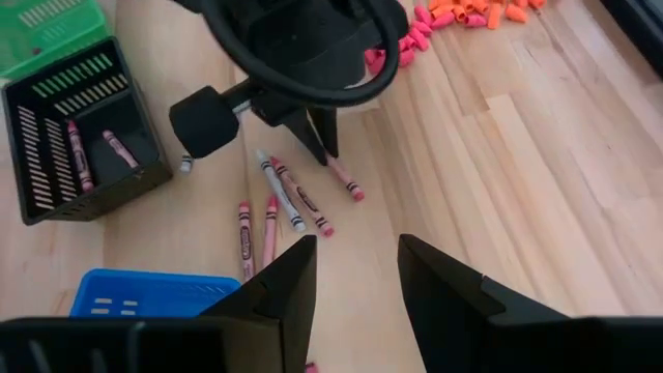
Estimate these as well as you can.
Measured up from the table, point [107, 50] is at 0.05 metres.
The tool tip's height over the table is 0.17 metres.
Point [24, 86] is 0.05 metres above the table.
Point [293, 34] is 0.13 metres above the table.
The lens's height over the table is 0.27 metres.
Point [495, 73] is 0.00 metres above the table.
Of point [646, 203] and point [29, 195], point [29, 195] is higher.
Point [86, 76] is 0.03 metres above the table.
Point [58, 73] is 0.05 metres above the table.
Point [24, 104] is 0.04 metres above the table.
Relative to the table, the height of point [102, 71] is 0.03 metres.
